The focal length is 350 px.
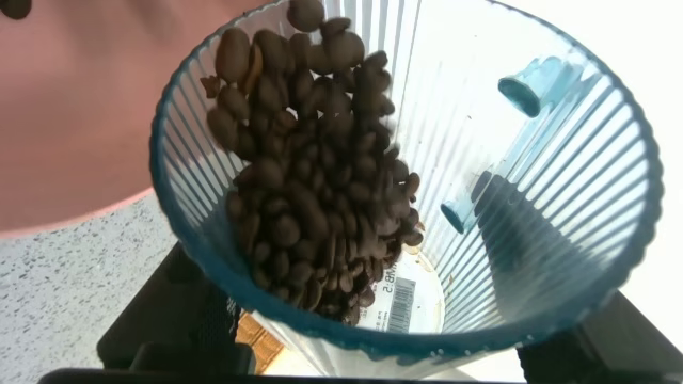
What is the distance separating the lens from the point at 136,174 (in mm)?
120

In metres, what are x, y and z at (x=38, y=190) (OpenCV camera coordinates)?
(-0.086, -0.002, 0.098)

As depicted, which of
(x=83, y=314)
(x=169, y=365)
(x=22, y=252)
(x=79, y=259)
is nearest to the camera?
(x=169, y=365)

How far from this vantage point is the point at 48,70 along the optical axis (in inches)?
4.43

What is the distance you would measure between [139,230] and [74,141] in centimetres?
18.4

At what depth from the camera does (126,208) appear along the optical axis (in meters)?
0.252

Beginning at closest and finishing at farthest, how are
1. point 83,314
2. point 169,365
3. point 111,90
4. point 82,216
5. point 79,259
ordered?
point 169,365 → point 82,216 → point 111,90 → point 79,259 → point 83,314

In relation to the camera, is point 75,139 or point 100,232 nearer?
point 75,139

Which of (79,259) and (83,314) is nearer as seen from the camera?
(79,259)

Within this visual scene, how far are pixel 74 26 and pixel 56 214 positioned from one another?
0.066 meters

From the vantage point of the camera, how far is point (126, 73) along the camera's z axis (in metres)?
0.126

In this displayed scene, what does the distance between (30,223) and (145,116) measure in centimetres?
5.4

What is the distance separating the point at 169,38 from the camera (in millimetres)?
132

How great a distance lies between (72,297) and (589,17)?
1.474 ft

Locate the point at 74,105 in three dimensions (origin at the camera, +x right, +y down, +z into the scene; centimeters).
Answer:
(-9.0, -3.1, 11.7)

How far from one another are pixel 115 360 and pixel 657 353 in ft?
0.338

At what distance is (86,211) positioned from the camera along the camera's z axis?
4.06 inches

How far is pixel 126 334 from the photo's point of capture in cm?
6.7

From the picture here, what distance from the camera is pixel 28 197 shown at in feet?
0.311

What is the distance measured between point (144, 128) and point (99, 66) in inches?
0.99

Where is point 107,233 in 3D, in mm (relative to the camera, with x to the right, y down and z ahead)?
(-167, 27, 248)

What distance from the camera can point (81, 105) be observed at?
118mm

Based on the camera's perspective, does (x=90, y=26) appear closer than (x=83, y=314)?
Yes
